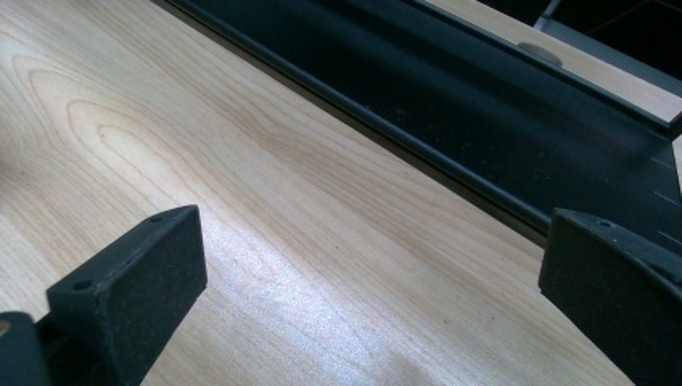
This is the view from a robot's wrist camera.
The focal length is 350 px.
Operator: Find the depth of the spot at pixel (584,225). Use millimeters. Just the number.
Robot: 82
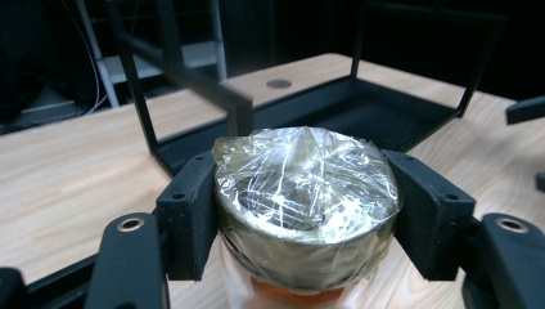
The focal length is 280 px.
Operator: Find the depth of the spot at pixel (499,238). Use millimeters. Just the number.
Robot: 61
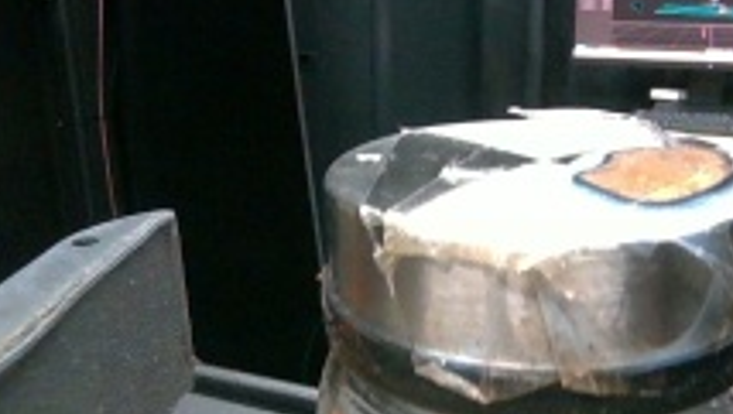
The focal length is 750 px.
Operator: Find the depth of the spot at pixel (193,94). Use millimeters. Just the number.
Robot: 1275
